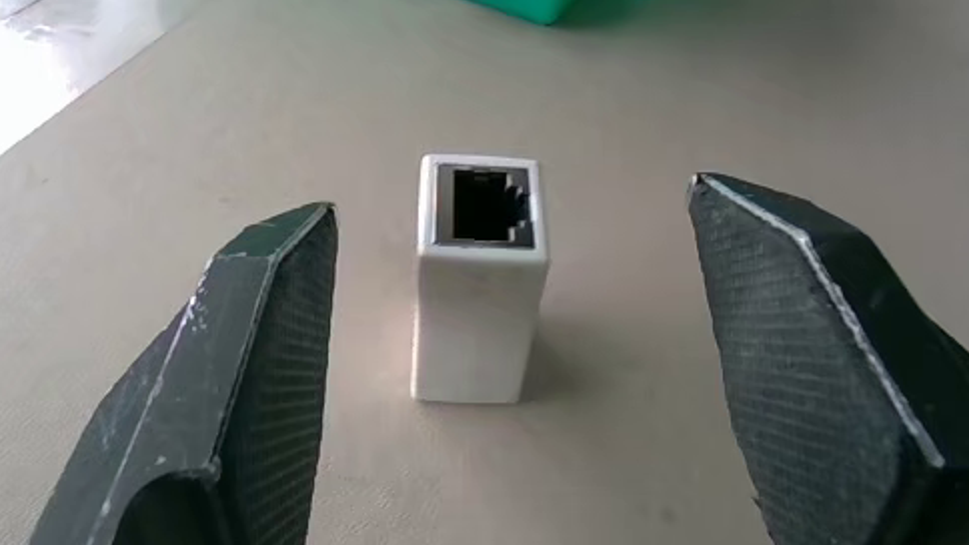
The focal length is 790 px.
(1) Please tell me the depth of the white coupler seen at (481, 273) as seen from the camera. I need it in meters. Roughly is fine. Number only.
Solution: 0.11
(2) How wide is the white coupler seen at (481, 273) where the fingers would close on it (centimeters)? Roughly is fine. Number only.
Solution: 2
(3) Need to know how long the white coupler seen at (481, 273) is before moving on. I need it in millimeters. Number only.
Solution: 40
